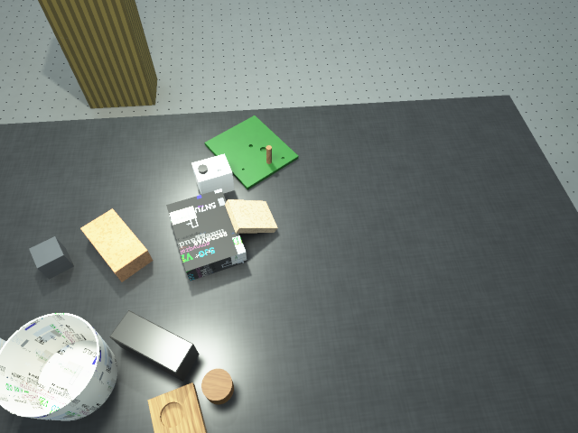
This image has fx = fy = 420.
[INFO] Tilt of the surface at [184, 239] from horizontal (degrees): 0
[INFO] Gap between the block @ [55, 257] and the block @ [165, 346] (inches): 6.3
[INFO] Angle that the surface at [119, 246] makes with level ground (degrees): 0
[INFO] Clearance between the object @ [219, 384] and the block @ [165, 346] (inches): 1.2
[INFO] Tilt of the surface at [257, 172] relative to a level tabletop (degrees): 0
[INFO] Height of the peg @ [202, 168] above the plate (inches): 0.3
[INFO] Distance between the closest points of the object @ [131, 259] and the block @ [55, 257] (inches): 1.5
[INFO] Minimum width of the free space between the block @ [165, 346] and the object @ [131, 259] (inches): 3.1
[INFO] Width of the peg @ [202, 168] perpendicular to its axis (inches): 0.7
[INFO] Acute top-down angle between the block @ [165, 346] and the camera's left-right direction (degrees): 26
